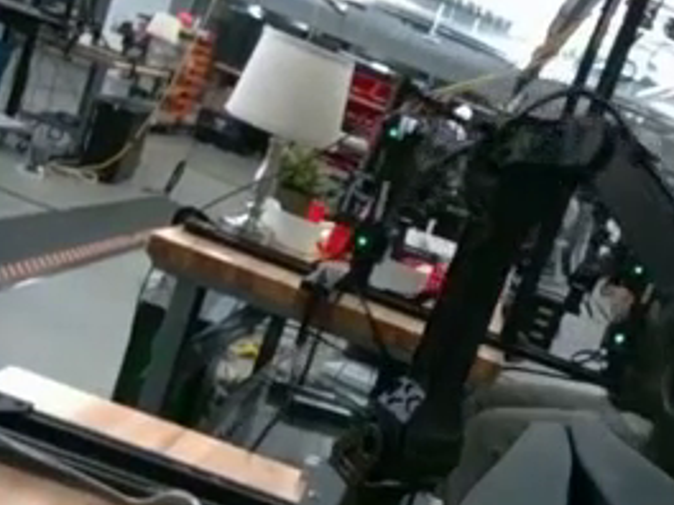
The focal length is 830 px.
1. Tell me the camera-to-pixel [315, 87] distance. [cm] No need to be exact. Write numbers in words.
One hundred eighty-six centimetres.
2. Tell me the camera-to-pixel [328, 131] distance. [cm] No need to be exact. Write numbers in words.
One hundred eighty-nine centimetres.
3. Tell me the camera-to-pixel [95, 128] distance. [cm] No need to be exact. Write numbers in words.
Five hundred sixty-five centimetres.
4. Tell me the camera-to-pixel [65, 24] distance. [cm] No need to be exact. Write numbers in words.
Five hundred sixty-five centimetres.
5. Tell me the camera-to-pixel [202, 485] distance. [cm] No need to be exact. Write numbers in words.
Seventy-eight centimetres.
